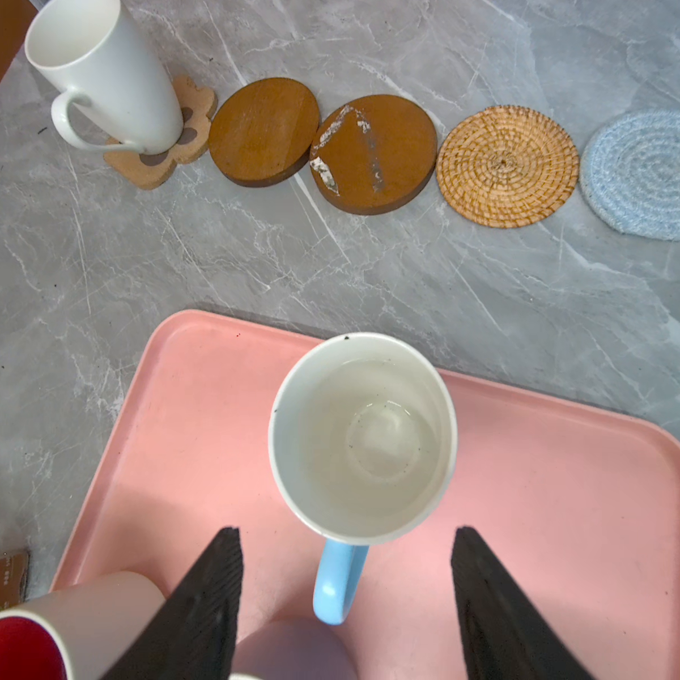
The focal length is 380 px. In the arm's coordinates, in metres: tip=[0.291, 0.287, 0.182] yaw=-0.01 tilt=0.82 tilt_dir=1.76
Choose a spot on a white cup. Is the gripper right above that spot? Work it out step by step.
White cup: at (62, 636)
Going straight down, the gripper lands at: (384, 513)
Error right in the picture ~ -0.160 m
Error up in the picture ~ -0.055 m
Picture right, in the arm's axes = (cos(yaw), sin(yaw)) = (cos(-0.01), sin(-0.01)) = (1.000, -0.010)
Picture up, in the arm's axes = (-sin(yaw), cos(yaw)) = (0.010, 1.000)
Move = error right * picture right + error up * picture up = -0.160 * (1.000, -0.010) + (-0.055) * (0.010, 1.000) = (-0.161, -0.053) m
Target = tip + move = (0.291, 0.287) + (-0.161, -0.053) = (0.130, 0.234) m
Length of the move = sqrt((-0.161)**2 + (-0.053)**2) = 0.169 m
Lined up (within 0.02 m)? 0.169 >= 0.02, so no
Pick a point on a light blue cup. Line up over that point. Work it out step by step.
Light blue cup: at (364, 416)
Going straight down, the gripper lands at: (384, 513)
Error right in the picture ~ -0.023 m
Error up in the picture ~ 0.049 m
Picture right, in the arm's axes = (cos(yaw), sin(yaw)) = (cos(-0.01), sin(-0.01)) = (1.000, -0.010)
Picture up, in the arm's axes = (-sin(yaw), cos(yaw)) = (0.010, 1.000)
Move = error right * picture right + error up * picture up = -0.023 * (1.000, -0.010) + 0.049 * (0.010, 1.000) = (-0.023, 0.049) m
Target = tip + move = (0.291, 0.287) + (-0.023, 0.049) = (0.268, 0.336) m
Length of the move = sqrt((-0.023)**2 + 0.049**2) = 0.054 m
Lined up to begin with (within 0.02 m)? 0.054 >= 0.02, so no
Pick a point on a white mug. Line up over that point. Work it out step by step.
White mug: at (96, 24)
Going straight down, the gripper lands at: (384, 513)
Error right in the picture ~ -0.229 m
Error up in the picture ~ 0.345 m
Picture right, in the arm's axes = (cos(yaw), sin(yaw)) = (cos(-0.01), sin(-0.01)) = (1.000, -0.010)
Picture up, in the arm's axes = (-sin(yaw), cos(yaw)) = (0.010, 1.000)
Move = error right * picture right + error up * picture up = -0.229 * (1.000, -0.010) + 0.345 * (0.010, 1.000) = (-0.226, 0.347) m
Target = tip + move = (0.291, 0.287) + (-0.226, 0.347) = (0.065, 0.634) m
Length of the move = sqrt((-0.226)**2 + 0.347**2) = 0.414 m
Lined up to begin with (within 0.02 m)? 0.414 >= 0.02, so no
